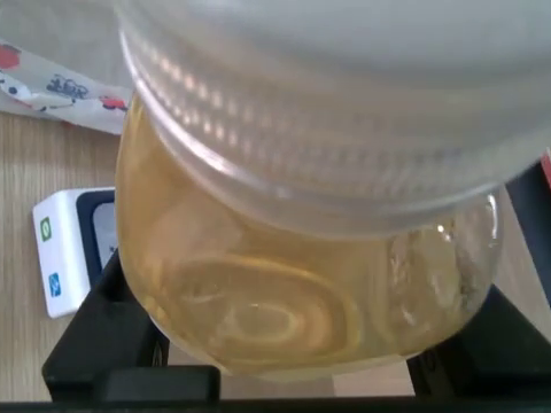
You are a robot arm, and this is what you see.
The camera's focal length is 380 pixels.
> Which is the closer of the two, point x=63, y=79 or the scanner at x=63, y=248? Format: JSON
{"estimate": "scanner at x=63, y=248"}
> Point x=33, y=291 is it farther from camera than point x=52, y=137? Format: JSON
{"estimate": false}
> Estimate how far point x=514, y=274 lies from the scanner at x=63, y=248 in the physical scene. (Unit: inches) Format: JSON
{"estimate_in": 15.5}
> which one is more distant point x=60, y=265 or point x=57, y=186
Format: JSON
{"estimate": "point x=57, y=186"}
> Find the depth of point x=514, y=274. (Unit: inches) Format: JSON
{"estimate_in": 14.4}
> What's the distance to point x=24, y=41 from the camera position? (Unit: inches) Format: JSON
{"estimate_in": 13.2}
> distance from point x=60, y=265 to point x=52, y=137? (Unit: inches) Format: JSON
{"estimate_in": 5.3}
